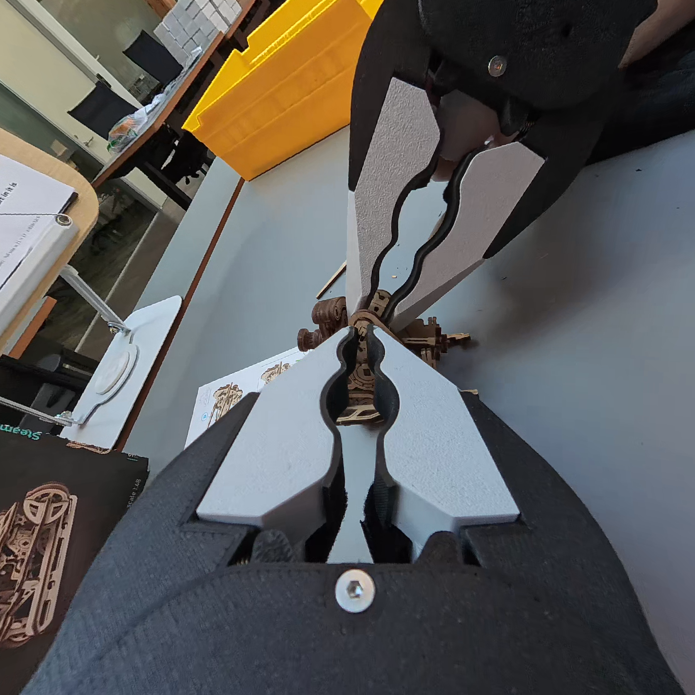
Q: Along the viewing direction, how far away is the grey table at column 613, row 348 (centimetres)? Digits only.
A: 14.6
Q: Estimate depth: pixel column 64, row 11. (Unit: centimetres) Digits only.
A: 407.3
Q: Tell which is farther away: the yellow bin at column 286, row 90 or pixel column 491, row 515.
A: yellow bin at column 286, row 90
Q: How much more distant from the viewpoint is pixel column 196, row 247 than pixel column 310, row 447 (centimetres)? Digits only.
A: 46.0
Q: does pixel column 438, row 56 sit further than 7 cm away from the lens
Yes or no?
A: Yes.
